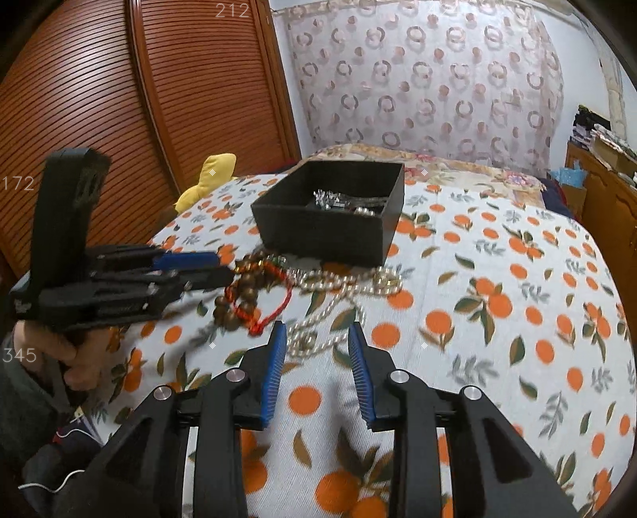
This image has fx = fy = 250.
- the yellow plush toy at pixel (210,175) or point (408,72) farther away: point (408,72)
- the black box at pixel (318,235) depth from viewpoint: 0.2 metres
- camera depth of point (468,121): 1.4 metres
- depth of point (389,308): 0.2 metres
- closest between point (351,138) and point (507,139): point (507,139)
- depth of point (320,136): 2.1 metres
